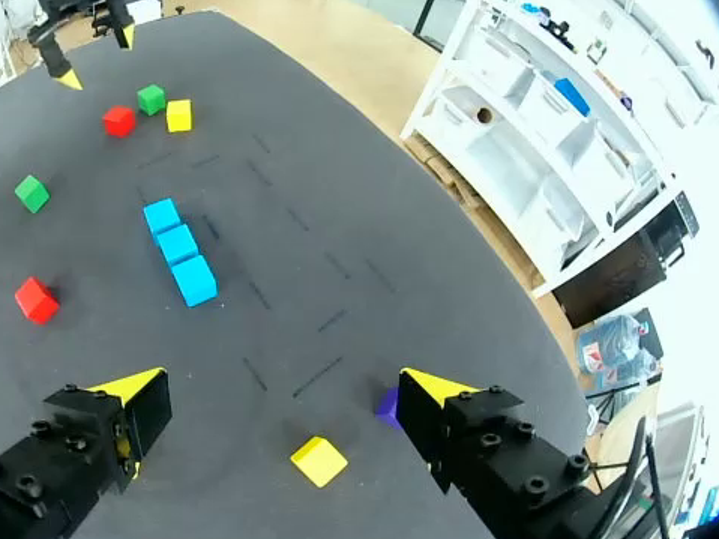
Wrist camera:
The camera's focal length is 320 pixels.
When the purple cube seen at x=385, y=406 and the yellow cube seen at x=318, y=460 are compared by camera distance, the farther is the purple cube.
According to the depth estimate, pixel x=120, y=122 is 280 mm from the camera.
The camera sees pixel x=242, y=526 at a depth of 185 mm.
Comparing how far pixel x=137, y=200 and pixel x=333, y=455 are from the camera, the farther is pixel x=137, y=200.
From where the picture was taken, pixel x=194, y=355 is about 235 mm away.
